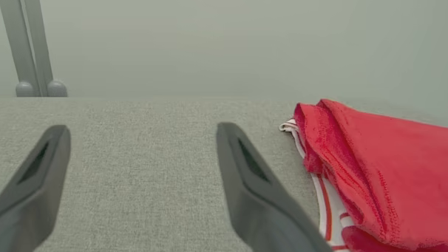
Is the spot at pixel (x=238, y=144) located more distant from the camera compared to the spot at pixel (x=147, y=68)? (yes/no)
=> no
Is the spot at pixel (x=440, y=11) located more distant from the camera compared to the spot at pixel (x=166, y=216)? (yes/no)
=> yes
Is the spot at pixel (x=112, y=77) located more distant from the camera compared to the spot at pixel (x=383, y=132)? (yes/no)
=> yes
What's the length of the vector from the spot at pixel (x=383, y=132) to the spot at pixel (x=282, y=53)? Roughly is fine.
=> ~0.42 m
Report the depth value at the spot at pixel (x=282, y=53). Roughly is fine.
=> ~0.76 m
